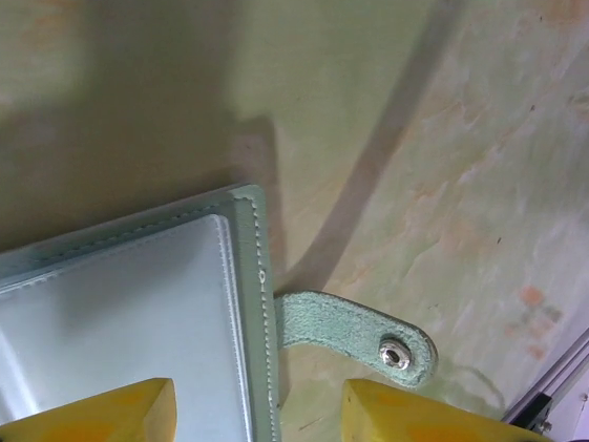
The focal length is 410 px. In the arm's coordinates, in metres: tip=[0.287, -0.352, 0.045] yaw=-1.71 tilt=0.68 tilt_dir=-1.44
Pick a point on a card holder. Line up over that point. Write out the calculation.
Card holder: pixel (128, 309)
Going straight down, the gripper lands at: (208, 333)
Offset right in the image ≈ -0.021 m
Offset up in the image ≈ 0.013 m
Image right, in the arm's axes = (cos(yaw), sin(yaw)) = (cos(-1.71), sin(-1.71)) = (-0.139, -0.990)
Image up, in the arm's axes = (-sin(yaw), cos(yaw)) = (0.990, -0.139)
Move = offset right * image right + offset up * image up = -0.021 * (-0.139, -0.990) + 0.013 * (0.990, -0.139) = (0.016, 0.019) m
Goal = tip + move = (0.287, -0.352) + (0.016, 0.019) = (0.303, -0.333) m
Distance to move = sqrt(0.016^2 + 0.019^2) = 0.025 m
Lined up before moving (within 0.02 m)? 0.025 >= 0.02, so no
